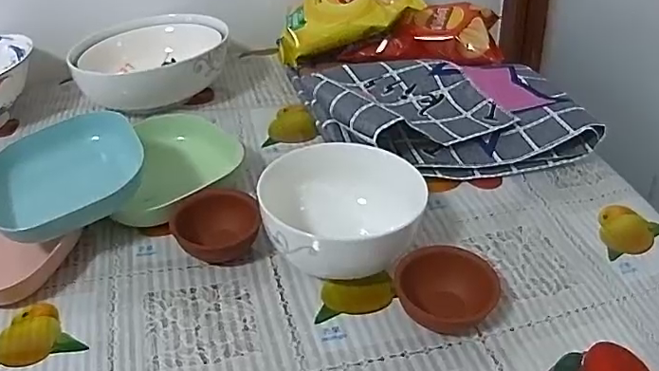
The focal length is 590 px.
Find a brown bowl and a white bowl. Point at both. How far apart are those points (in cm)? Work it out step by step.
Brown bowl: at (447, 287), depth ≈ 40.8 cm
White bowl: at (340, 210), depth ≈ 46.2 cm
Gap in the image plane ≈ 9.3 cm
Depth gap = 46.2 - 40.8 = 5.4 cm
Distance = √(gap in the image plane² + depth gap²) = √(9.3² + 5.4²) = 10.8 cm
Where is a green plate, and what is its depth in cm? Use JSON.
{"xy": [188, 154], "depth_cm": 55.4}
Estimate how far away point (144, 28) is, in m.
0.70
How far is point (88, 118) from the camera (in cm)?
49.2
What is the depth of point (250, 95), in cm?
66.3
